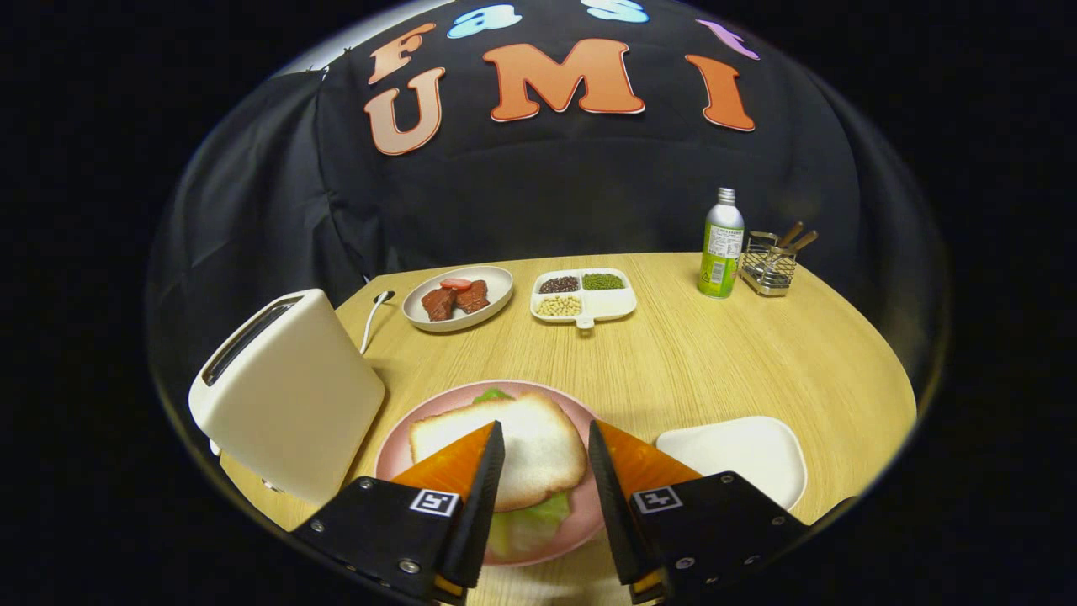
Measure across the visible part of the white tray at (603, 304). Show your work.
Real size ≈ 17.3 cm
Edges: (531, 298), (635, 298)
Apparent size = 635 - 531 = 104 px
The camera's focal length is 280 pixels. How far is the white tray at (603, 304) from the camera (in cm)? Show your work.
Depth = focal length · real size / apparent size = 280 · 17.3 / 104 = 46.6 cm
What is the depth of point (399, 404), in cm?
28.2
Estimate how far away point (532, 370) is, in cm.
32.7
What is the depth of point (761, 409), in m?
0.206
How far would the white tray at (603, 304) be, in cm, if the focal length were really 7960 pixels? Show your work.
Depth = focal length · real size / apparent size = 7960 · 17.3 / 104 = 1324.1 cm
